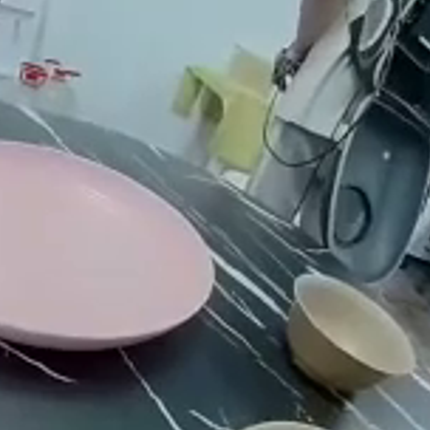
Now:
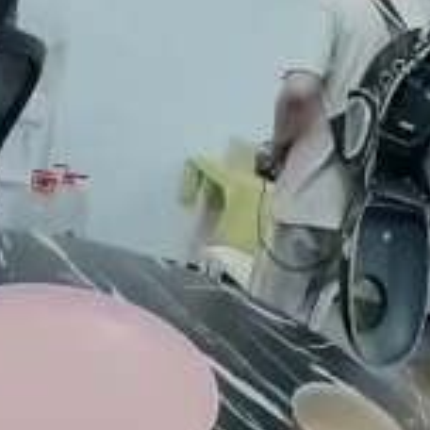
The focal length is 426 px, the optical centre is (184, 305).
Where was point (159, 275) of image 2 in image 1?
[153, 161]
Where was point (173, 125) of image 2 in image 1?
[175, 30]
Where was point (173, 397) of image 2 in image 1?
[161, 266]
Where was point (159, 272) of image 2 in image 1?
[153, 159]
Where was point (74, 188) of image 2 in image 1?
[65, 84]
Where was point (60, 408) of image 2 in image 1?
[34, 267]
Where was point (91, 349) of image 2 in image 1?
[73, 215]
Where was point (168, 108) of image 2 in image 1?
[171, 12]
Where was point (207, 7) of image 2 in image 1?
out of view
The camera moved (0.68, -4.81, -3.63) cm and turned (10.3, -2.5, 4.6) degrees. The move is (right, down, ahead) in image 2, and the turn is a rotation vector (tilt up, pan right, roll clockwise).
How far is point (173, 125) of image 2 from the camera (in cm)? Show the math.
In image 1: (175, 30)
Lens distortion: too large to triangulate
Depth ≈ 225.4 cm
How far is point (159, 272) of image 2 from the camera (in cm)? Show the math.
In image 1: (153, 159)
Lens distortion: too large to triangulate
Depth ≈ 66.6 cm
